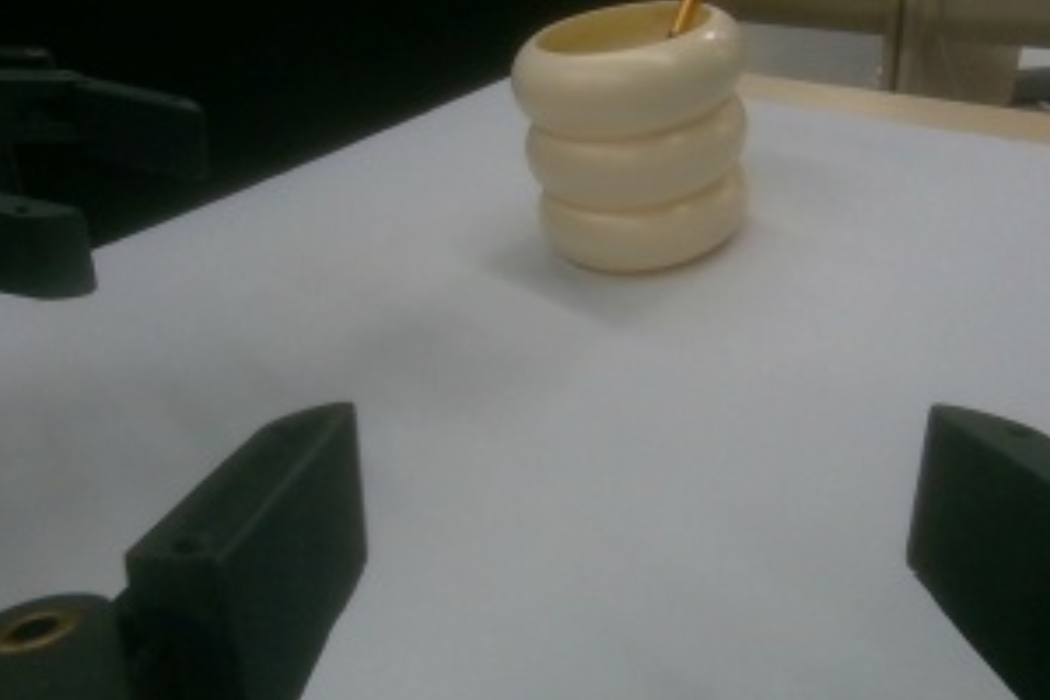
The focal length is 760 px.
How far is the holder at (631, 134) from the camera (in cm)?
33.4
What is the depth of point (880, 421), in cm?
25.6
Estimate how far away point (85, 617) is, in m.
0.07
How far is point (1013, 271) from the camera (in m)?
0.31
